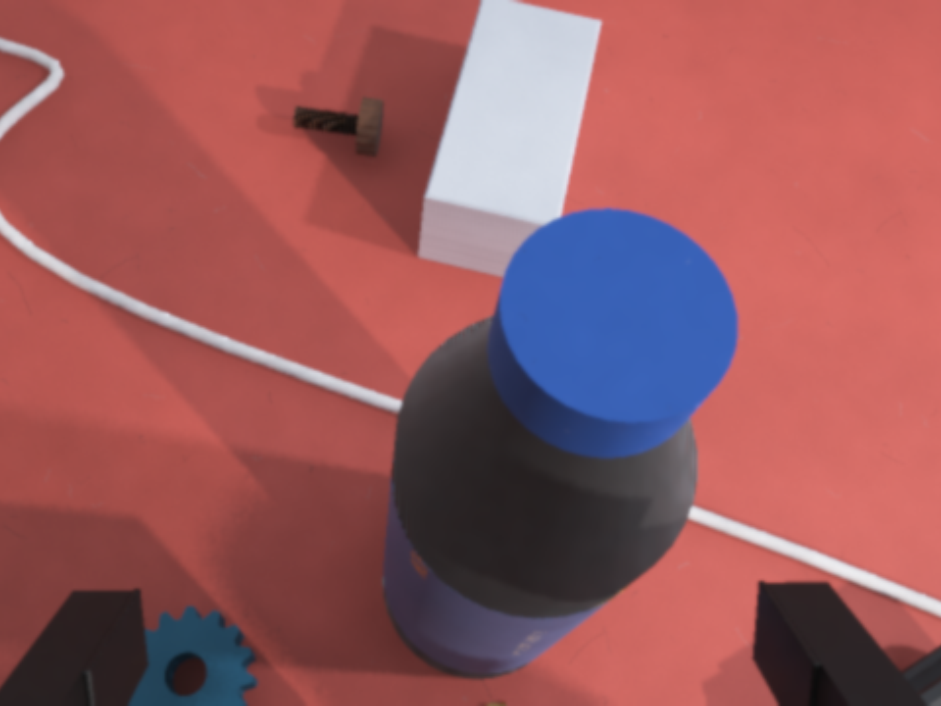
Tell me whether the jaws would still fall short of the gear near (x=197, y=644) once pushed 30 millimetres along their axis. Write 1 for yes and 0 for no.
1
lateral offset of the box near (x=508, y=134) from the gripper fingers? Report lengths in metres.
It's 0.020 metres right.
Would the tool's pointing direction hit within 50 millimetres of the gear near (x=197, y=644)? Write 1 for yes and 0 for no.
0
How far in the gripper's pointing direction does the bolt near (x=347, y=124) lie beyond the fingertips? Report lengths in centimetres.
Approximately 18.9 centimetres.
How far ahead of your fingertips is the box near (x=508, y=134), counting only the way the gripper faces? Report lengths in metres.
0.159 metres more.
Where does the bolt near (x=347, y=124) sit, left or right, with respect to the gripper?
left
